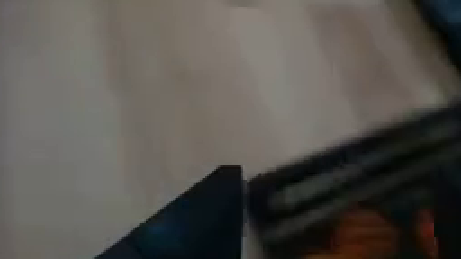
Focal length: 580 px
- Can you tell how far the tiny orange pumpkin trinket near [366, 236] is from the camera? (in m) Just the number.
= 0.240
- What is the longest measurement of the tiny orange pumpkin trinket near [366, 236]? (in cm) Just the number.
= 2.8
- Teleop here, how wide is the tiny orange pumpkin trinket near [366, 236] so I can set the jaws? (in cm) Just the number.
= 2.0
